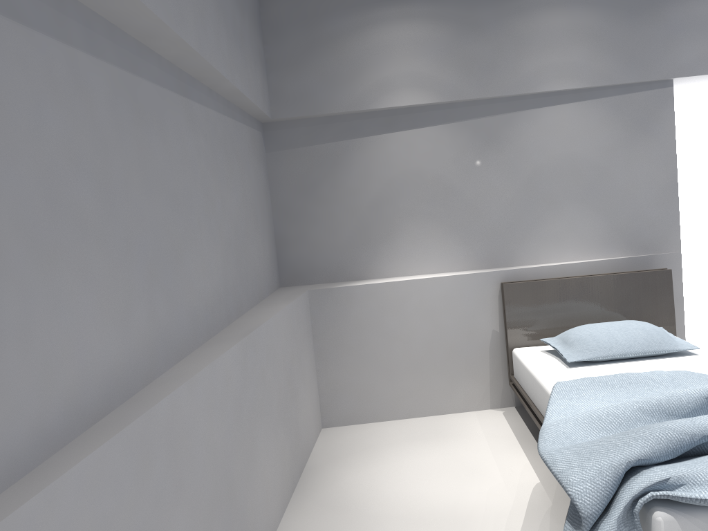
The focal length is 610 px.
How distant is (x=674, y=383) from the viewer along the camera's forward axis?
2732 millimetres

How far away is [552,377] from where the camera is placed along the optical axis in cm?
314

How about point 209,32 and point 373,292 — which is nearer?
point 209,32

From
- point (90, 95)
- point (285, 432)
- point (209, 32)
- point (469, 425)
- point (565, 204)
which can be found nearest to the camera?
point (90, 95)

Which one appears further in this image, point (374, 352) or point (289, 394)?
point (374, 352)

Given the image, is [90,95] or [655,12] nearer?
[90,95]

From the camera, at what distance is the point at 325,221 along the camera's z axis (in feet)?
13.4

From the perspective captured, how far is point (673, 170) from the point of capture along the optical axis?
12.9 ft

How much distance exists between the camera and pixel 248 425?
8.00 feet

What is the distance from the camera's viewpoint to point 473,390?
13.0 feet

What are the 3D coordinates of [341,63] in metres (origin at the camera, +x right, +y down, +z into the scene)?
(-0.08, -1.28, 3.89)

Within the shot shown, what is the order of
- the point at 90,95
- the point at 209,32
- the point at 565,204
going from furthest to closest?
the point at 565,204 → the point at 209,32 → the point at 90,95

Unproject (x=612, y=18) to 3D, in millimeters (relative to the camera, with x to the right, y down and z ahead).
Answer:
(1610, -1541, 3824)

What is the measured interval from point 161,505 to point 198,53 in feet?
5.13

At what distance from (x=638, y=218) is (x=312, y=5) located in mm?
2498

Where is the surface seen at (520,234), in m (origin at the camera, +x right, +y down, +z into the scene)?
(1.09, -0.21, 4.03)

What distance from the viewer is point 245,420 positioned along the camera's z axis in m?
2.40

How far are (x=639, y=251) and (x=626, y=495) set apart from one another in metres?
2.54

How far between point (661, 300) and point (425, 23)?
7.42ft

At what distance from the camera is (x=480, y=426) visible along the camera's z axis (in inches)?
146

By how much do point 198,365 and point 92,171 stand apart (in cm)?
75

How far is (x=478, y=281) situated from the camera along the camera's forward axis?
3914 mm

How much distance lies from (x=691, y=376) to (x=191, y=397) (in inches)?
87.3
